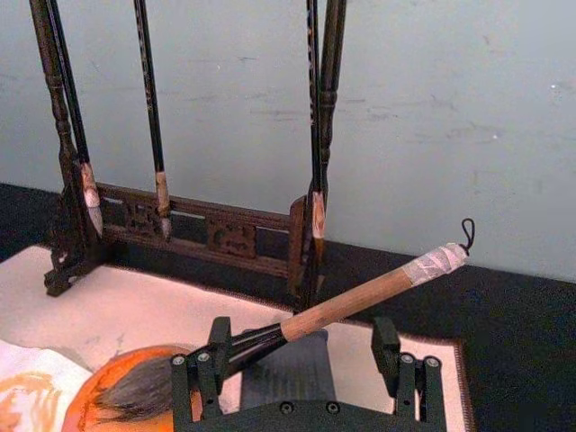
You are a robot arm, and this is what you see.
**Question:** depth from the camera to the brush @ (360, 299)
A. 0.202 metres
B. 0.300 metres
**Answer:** A

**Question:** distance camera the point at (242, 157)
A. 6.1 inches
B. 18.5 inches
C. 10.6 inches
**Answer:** B

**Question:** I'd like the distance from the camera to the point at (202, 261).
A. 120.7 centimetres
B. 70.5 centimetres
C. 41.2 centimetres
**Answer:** C

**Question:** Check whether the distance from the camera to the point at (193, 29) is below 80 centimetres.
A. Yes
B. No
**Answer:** A

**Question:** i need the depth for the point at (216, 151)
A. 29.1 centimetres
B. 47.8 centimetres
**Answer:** B

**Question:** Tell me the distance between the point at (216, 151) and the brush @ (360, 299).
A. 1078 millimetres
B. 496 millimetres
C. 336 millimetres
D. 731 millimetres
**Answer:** C

